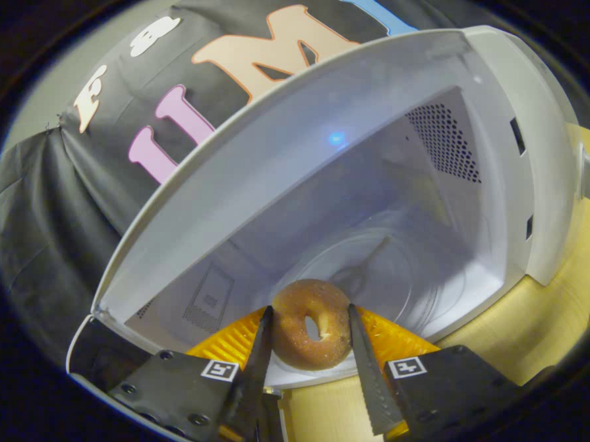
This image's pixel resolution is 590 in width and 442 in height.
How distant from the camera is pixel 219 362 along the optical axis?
6.5 centimetres

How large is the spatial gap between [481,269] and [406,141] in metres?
0.15

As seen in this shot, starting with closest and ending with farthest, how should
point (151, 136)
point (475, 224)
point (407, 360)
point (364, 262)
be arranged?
point (407, 360), point (475, 224), point (364, 262), point (151, 136)

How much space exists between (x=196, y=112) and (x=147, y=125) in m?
0.14

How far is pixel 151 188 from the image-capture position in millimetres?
456

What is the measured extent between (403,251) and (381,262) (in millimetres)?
29

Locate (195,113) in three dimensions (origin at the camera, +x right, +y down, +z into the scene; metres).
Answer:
(-0.251, -0.298, 0.418)

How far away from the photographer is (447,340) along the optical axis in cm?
13.3

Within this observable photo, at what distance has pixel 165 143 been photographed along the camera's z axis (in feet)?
1.38

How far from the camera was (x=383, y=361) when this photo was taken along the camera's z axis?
0.07 m

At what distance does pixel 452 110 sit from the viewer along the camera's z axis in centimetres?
7.3

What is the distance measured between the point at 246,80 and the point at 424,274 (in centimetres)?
55.6

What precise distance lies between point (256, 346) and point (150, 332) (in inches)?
5.06

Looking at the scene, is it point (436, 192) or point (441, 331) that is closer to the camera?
point (441, 331)

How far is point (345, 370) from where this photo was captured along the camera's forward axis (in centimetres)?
15.0

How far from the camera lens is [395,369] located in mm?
55

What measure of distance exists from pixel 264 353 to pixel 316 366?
38 mm

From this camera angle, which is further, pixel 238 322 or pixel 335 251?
pixel 335 251

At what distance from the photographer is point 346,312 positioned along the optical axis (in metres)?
0.13

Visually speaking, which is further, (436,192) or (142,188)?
(142,188)

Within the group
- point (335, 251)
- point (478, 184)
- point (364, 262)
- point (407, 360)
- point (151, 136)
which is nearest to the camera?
point (407, 360)

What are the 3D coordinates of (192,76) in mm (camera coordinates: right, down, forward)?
(-265, -403, 358)

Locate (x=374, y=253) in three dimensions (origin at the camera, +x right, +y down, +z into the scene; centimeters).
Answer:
(9.5, 4.4, 23.7)
